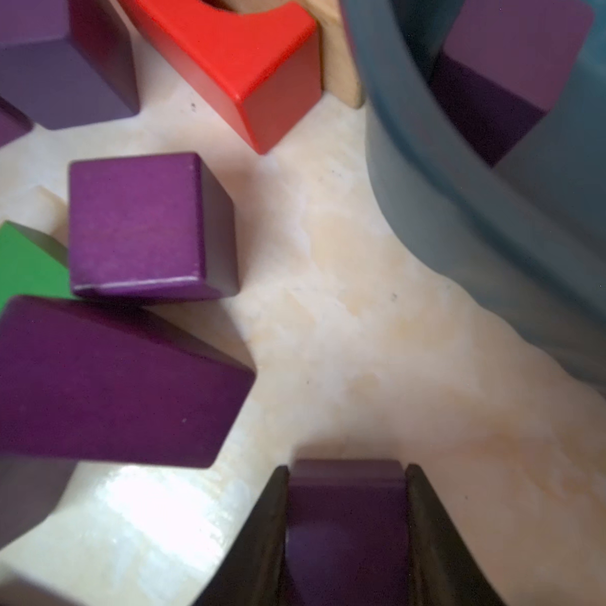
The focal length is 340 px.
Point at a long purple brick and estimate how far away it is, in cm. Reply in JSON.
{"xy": [346, 557], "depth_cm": 8.0}
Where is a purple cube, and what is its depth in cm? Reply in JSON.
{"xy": [46, 51], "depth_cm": 8.1}
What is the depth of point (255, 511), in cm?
7.8
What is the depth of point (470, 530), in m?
0.100
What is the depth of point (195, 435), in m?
0.090
